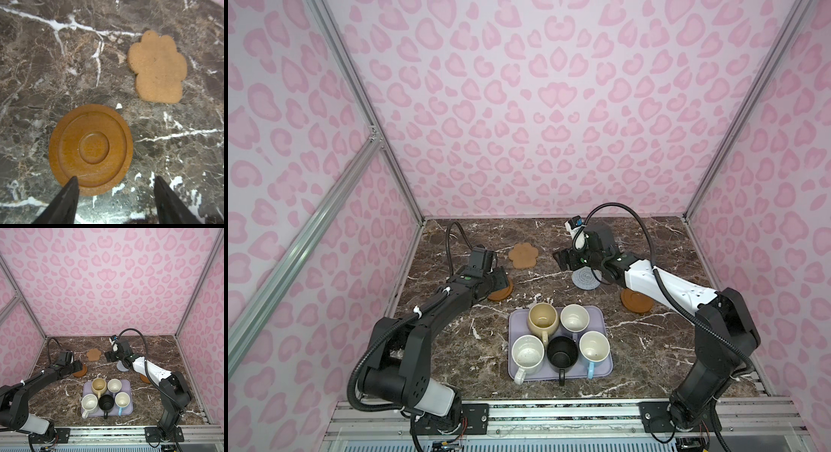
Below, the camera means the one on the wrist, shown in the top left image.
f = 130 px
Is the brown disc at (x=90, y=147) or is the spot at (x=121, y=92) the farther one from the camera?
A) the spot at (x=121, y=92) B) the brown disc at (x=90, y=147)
A
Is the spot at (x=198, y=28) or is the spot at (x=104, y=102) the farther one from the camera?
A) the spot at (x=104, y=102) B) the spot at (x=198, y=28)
B
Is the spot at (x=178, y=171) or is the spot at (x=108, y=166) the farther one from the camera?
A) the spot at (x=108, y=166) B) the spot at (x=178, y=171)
B
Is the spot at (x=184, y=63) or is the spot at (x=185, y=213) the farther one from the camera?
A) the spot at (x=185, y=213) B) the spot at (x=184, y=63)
B
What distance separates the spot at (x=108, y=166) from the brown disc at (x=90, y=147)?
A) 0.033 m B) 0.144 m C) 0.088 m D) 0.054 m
A
